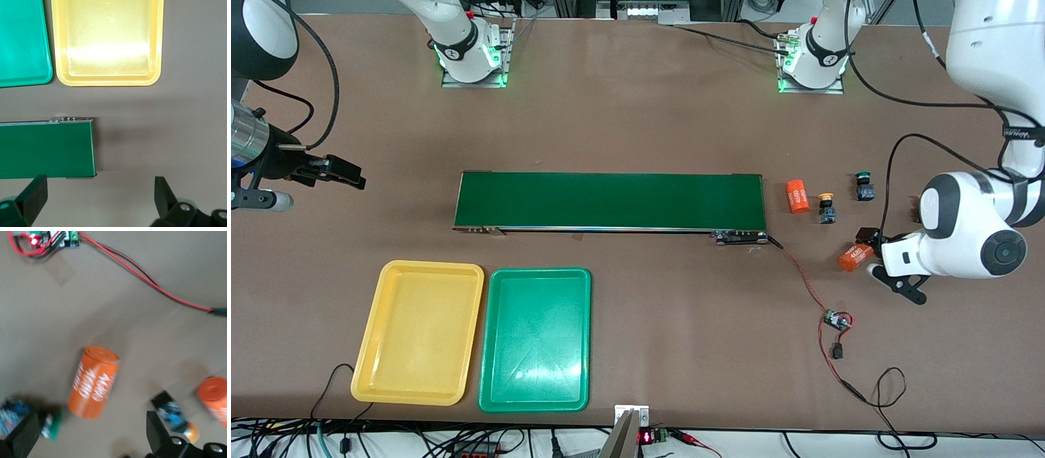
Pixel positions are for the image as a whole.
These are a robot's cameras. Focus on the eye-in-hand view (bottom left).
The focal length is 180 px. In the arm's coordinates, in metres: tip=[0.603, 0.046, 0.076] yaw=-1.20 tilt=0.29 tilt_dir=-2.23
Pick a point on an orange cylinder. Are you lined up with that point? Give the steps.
Orange cylinder: pixel (94, 382)
Spot straight below the gripper: (89, 386)
Offset right in the picture ≈ 0.005 m
Offset up in the picture ≈ 0.005 m
Picture right, in the arm's axes = (cos(yaw), sin(yaw)) = (cos(-1.20), sin(-1.20)) = (0.362, -0.932)
Picture up, in the arm's axes = (-sin(yaw), cos(yaw)) = (0.932, 0.362)
Move = offset right × picture right + offset up × picture up = 0.005 × (0.362, -0.932) + 0.005 × (0.932, 0.362) = (0.006, -0.003) m
New position = tip + move = (0.603, 0.046) + (0.006, -0.003) = (0.609, 0.043) m
Distance to move = √(0.006² + (-0.003)²) = 0.007 m
Lined up (within 0.02 m)? 0.007 < 0.02, so yes
